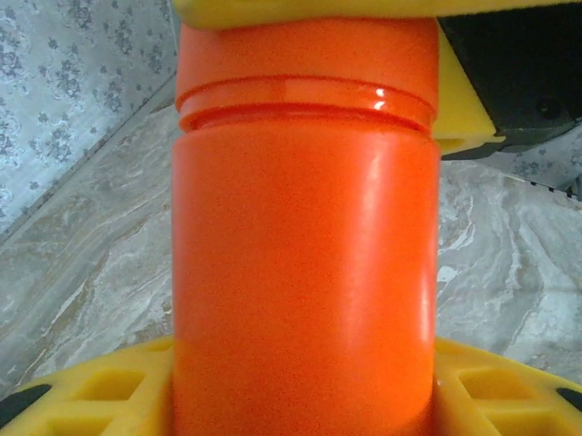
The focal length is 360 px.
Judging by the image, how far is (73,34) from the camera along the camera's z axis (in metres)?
0.43

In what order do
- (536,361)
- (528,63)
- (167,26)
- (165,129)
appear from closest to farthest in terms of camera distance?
(528,63)
(536,361)
(165,129)
(167,26)

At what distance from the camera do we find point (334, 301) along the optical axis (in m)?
0.05

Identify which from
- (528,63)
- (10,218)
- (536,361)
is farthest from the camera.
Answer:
(10,218)

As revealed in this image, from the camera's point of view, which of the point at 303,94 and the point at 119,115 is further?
the point at 119,115

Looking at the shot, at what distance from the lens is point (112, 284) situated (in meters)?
0.40

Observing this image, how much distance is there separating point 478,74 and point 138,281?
1.329 ft

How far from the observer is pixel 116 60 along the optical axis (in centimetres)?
51.7

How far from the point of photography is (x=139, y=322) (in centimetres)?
38.2

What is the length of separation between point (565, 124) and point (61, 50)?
0.52 metres

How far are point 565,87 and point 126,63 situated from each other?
1.940 feet

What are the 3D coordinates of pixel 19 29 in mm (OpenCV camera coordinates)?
(-291, -199, 373)

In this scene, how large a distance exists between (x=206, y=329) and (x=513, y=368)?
2.26 inches

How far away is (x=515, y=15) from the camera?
0.09 m

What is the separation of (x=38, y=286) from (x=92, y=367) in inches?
16.23

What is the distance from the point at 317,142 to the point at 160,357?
53 mm

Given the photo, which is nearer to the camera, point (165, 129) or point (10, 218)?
point (10, 218)

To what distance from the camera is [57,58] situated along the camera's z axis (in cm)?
42.5

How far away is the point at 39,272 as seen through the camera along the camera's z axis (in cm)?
40.1

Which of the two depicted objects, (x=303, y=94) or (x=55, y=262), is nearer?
(x=303, y=94)

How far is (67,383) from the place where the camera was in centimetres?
6.1

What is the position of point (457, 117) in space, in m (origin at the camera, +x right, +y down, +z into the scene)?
(0.041, -0.026, 0.090)

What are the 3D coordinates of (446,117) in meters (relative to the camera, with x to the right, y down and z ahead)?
(0.039, -0.026, 0.091)
